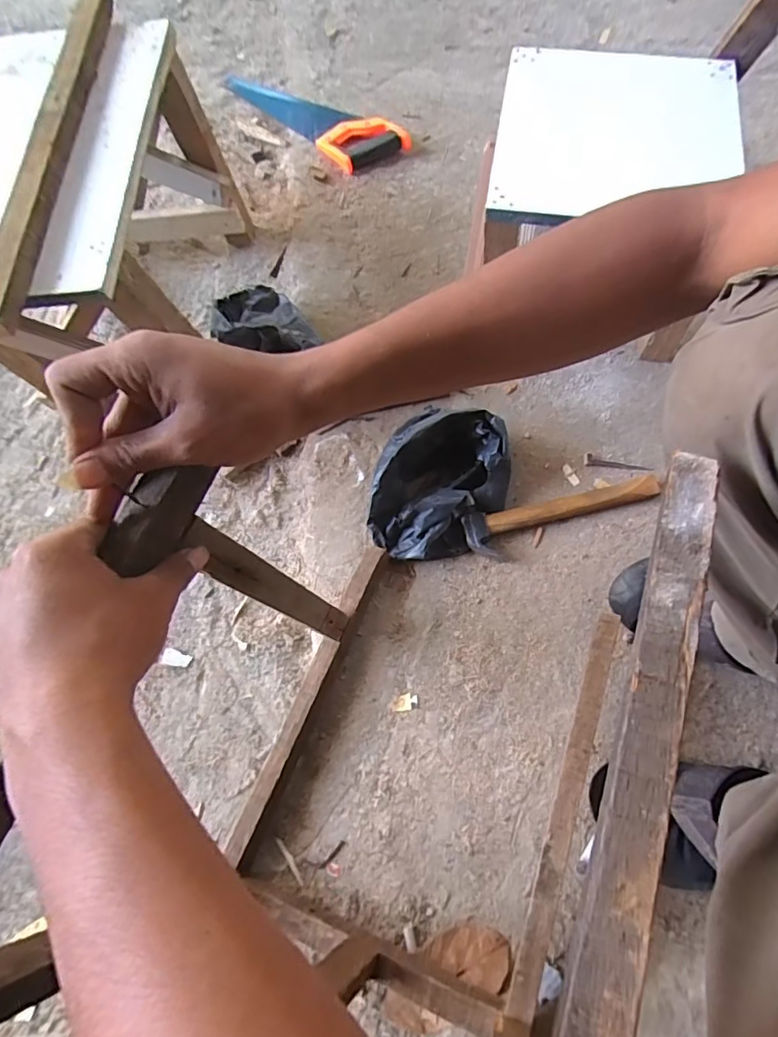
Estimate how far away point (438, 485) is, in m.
0.554
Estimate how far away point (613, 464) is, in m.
0.654
